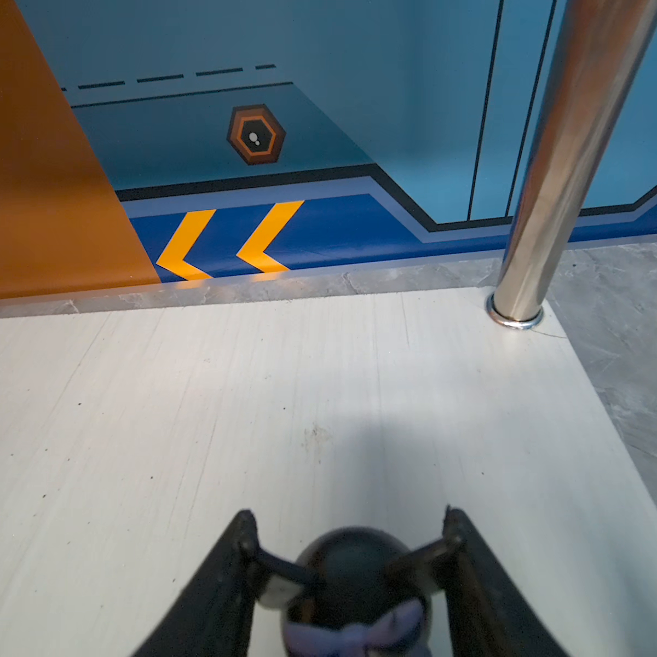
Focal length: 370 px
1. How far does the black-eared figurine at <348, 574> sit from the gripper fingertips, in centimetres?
1.0 cm
